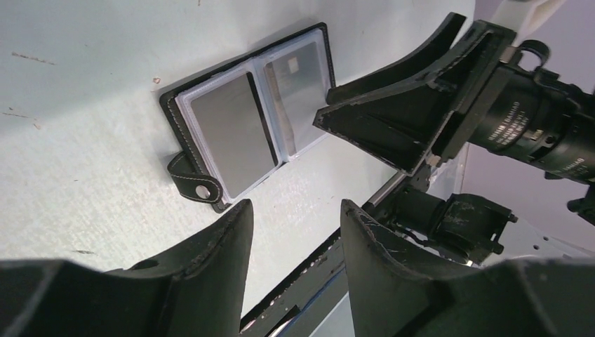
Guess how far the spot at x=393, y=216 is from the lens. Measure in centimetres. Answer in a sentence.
In camera coordinates, the spot at x=393, y=216 has a depth of 47.2 centimetres.
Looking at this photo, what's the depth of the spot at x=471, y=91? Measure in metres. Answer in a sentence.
From the viewpoint of this photo, the spot at x=471, y=91 is 0.177 metres away.
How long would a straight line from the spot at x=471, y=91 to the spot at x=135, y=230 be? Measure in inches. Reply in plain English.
Straight-line distance, the spot at x=471, y=91 to the spot at x=135, y=230: 9.2 inches.
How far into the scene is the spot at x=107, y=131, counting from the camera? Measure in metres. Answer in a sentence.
Seen from the camera, the spot at x=107, y=131 lies at a depth of 0.175 metres.
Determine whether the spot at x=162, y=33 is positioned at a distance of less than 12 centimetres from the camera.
nope
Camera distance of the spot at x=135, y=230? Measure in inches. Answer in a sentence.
The spot at x=135, y=230 has a depth from the camera of 8.1 inches.
